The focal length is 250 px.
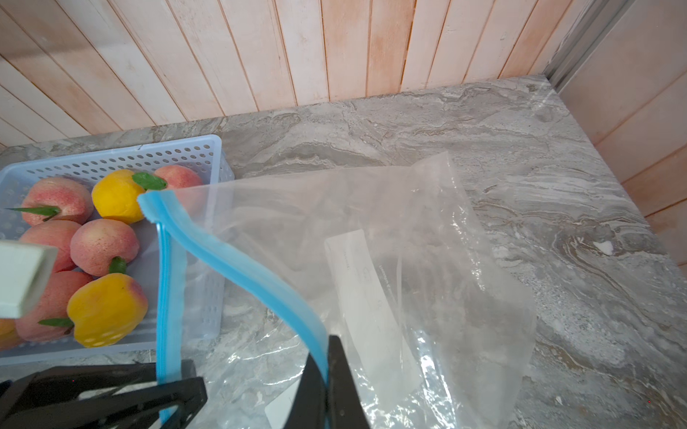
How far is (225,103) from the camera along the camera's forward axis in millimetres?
463

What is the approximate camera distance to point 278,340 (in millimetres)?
306

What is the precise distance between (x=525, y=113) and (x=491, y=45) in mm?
124

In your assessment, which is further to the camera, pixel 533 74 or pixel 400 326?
pixel 533 74

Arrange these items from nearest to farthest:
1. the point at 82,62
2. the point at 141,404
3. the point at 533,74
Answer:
the point at 141,404 < the point at 82,62 < the point at 533,74

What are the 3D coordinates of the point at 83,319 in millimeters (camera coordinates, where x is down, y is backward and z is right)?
(110, -258, -291)

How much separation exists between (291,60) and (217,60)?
12.5cm

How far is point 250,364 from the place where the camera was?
296mm

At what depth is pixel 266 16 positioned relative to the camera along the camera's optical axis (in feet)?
1.166

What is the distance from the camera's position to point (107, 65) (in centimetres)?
37.8

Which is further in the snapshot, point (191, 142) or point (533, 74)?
point (533, 74)

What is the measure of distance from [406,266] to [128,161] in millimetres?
445

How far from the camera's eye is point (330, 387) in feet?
0.226

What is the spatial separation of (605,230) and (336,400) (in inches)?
17.85

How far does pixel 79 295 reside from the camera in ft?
0.872

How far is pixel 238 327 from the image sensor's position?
1.029 feet

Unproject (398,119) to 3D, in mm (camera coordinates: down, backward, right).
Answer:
(-163, -457, 99)

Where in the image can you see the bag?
[371, 229]
